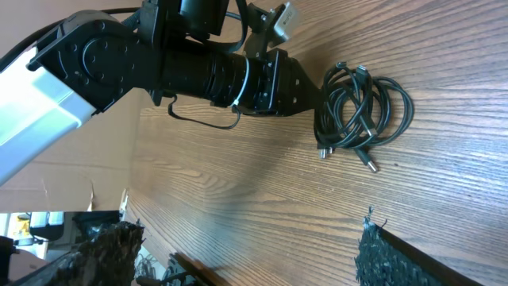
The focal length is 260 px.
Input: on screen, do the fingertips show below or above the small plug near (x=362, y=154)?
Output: below
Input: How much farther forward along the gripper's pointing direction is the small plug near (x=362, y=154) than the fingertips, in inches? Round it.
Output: 8 inches
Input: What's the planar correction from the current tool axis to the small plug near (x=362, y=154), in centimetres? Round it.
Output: 14 centimetres to the right and 8 centimetres down
